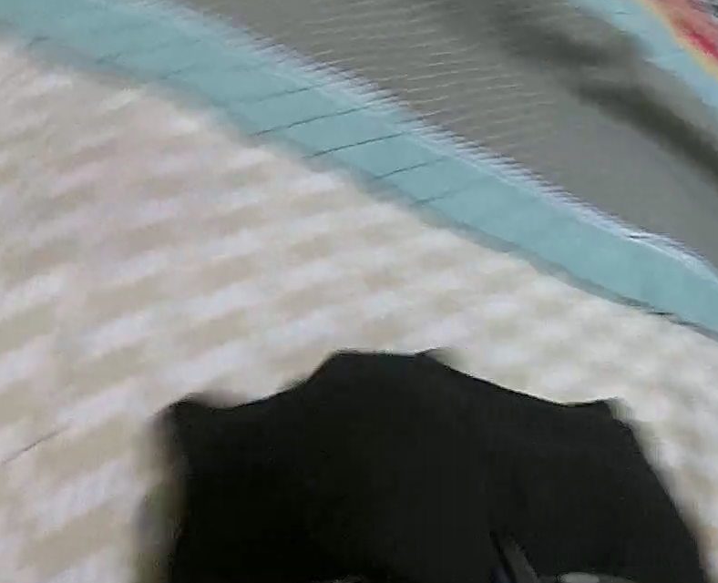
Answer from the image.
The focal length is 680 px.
depth to the surface at (54, 39):
13.1 inches
farther from viewpoint the surface at (699, 401) vs the surface at (465, 43):
the surface at (465, 43)
further back: the surface at (660, 125) or the surface at (442, 266):
the surface at (660, 125)
